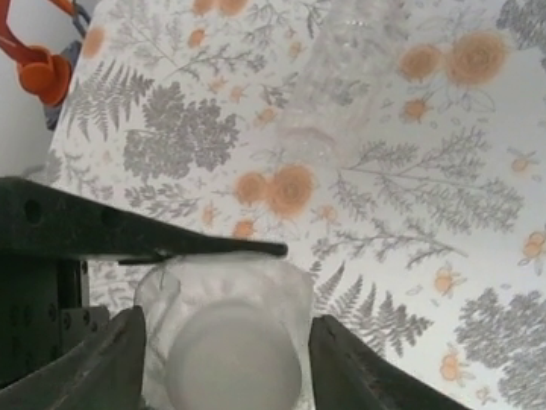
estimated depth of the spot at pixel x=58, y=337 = 20.7 cm
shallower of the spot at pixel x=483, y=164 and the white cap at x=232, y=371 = The white cap at x=232, y=371
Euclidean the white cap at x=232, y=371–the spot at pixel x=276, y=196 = 38.3 cm
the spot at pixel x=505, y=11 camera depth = 44.4 cm
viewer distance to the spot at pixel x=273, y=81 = 55.0 cm
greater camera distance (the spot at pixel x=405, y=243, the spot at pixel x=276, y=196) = The spot at pixel x=276, y=196
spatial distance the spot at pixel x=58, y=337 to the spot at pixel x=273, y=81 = 38.6 cm
